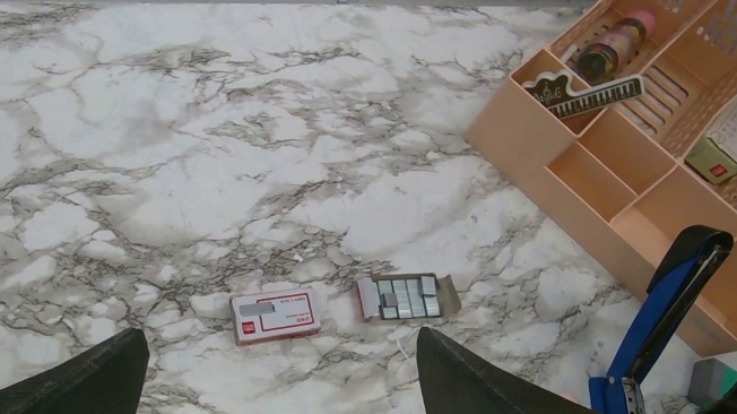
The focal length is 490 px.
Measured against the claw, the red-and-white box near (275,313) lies left.
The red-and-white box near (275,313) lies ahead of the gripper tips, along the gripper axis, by 0.149 m.
